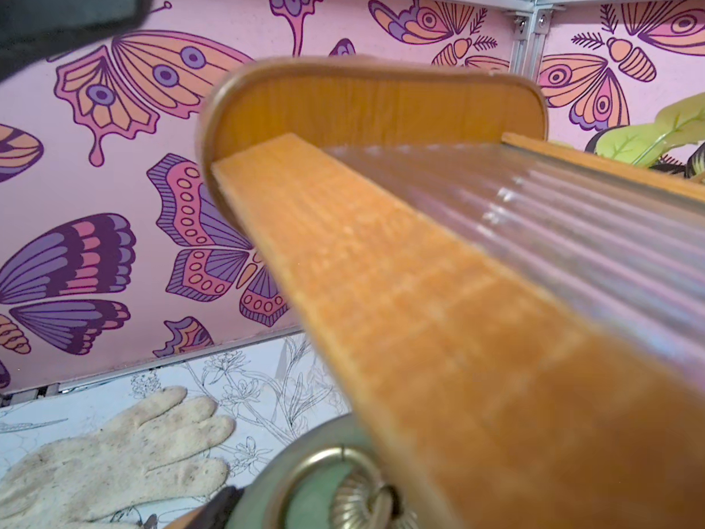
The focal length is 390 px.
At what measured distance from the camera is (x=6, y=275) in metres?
0.454

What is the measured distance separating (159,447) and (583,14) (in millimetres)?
674

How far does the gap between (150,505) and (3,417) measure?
0.646 feet

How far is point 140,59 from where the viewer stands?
424 mm

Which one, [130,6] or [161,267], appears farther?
[161,267]

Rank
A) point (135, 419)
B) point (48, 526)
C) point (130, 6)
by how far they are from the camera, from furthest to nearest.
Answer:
point (135, 419) > point (48, 526) > point (130, 6)

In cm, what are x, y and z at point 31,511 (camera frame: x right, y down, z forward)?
(-24.4, 17.9, 32.0)

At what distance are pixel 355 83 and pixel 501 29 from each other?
1.872ft

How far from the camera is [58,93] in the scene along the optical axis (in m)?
0.412

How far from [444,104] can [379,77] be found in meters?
0.022

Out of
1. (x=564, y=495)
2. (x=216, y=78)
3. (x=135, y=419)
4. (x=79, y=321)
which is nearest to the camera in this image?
(x=564, y=495)

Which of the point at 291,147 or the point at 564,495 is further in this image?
the point at 291,147

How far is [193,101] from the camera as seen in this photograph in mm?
452

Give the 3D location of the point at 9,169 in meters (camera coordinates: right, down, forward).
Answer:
(-0.324, -0.083, 0.420)

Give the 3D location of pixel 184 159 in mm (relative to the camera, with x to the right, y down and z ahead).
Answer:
(-185, -108, 471)

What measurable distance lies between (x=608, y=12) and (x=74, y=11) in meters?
0.584

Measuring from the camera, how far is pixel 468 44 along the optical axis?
541 mm

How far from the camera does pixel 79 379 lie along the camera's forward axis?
21.00 inches

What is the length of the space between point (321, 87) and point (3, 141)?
1.478ft

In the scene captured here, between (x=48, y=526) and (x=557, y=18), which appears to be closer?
(x=48, y=526)

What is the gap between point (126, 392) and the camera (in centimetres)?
43.7

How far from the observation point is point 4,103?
0.401 m

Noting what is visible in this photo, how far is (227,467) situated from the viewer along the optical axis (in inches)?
13.90
